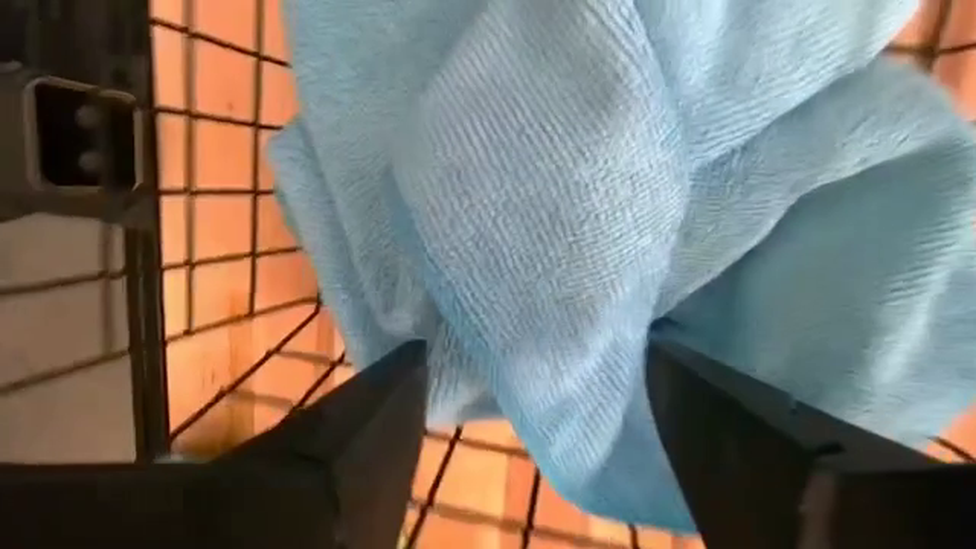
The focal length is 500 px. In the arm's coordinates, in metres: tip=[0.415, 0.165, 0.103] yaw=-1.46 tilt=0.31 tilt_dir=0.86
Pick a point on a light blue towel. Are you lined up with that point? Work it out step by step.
Light blue towel: at (577, 168)
Going straight down, the gripper lands at: (545, 358)
Error right in the image ~ 0.007 m
Error up in the image ~ 0.041 m
Image right, in the arm's axes = (cos(yaw), sin(yaw)) = (cos(-1.46), sin(-1.46)) = (0.111, -0.994)
Image up, in the arm's axes = (-sin(yaw), cos(yaw)) = (0.994, 0.111)
Move = error right * image right + error up * image up = 0.007 * (0.111, -0.994) + 0.041 * (0.994, 0.111) = (0.042, -0.002) m
Goal = tip + move = (0.415, 0.165) + (0.042, -0.002) = (0.457, 0.163) m
Distance to move = sqrt(0.042**2 + (-0.002)**2) = 0.042 m
Lined up (within 0.02 m)? 0.042 >= 0.02, so no
